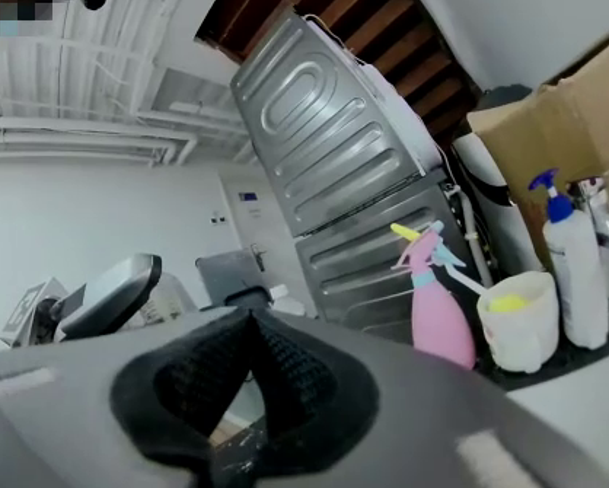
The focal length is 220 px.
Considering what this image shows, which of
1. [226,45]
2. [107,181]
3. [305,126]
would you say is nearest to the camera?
[305,126]

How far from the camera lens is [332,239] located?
2.418ft

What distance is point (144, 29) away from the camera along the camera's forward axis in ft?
2.695

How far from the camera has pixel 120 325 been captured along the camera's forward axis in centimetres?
11.0

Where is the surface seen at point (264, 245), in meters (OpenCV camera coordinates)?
(-0.485, 0.025, 2.678)

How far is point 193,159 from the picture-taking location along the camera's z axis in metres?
2.284

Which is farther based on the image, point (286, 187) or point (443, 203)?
point (286, 187)

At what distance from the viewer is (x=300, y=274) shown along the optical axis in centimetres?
295.9

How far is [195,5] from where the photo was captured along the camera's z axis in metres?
0.739

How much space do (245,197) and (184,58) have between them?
1.810 m

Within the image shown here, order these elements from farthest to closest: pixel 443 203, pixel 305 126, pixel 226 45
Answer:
pixel 226 45 > pixel 305 126 > pixel 443 203

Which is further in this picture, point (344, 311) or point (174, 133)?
point (174, 133)

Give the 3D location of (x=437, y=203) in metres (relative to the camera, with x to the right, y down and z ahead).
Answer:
(0.347, -0.092, 0.542)

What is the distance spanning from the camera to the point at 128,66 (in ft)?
3.317

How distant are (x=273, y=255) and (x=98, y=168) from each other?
2.180 m

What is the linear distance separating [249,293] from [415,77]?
2414 millimetres

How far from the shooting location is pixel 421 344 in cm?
30.3

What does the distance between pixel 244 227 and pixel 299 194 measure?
1.896 meters

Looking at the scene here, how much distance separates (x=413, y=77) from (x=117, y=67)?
248.7 centimetres

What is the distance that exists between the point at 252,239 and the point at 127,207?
1429 mm

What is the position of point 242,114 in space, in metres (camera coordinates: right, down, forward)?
(-0.263, -0.585, 0.849)

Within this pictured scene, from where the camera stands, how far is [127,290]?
104 mm

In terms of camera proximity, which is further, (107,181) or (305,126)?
(107,181)
